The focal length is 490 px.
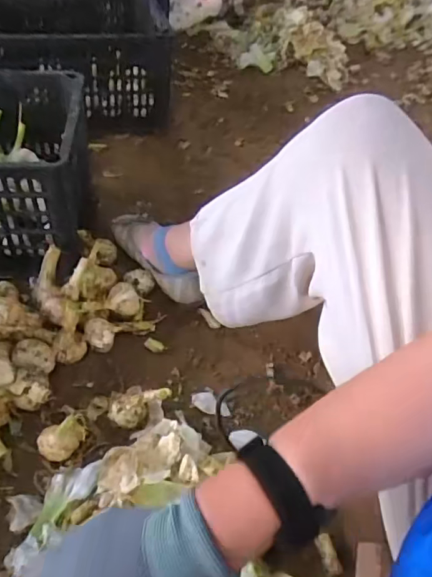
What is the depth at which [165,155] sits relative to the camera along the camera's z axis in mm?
1150

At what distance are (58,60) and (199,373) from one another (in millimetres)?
758

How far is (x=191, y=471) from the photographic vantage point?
0.583 metres

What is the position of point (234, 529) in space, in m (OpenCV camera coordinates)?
(0.011, 0.144, 0.290)

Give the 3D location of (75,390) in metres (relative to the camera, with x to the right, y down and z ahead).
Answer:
(-0.203, 0.147, 0.698)

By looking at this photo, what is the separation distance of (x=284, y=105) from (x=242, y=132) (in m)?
0.201

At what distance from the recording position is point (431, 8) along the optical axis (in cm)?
180.9

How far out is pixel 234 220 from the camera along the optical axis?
0.611m

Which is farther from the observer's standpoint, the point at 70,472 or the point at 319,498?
the point at 70,472

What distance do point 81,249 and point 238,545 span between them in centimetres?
61.4

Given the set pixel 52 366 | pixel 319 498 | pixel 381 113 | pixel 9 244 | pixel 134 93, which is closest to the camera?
pixel 319 498

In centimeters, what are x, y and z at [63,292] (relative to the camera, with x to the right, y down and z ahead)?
(-23.5, 0.6, 74.9)

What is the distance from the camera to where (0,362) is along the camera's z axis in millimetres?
625

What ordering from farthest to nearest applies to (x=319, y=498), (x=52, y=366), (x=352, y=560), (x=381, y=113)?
(x=52, y=366) → (x=352, y=560) → (x=381, y=113) → (x=319, y=498)

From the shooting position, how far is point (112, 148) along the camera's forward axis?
1132 mm

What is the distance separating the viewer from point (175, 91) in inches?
52.35

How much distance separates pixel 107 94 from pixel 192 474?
0.887 m

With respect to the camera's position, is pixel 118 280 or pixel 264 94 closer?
pixel 118 280

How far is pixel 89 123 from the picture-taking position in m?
1.164

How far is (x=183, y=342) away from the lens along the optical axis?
2.552 feet

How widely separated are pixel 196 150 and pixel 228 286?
60.5cm

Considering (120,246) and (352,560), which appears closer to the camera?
(352,560)

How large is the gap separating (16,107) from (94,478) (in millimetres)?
681
